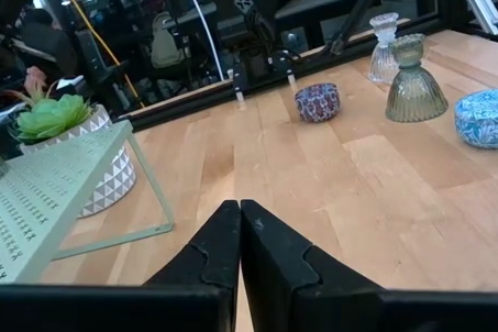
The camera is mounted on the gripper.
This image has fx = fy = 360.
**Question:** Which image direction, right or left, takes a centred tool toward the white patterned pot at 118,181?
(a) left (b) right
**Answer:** a

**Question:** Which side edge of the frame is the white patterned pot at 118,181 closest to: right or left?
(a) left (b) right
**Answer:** a

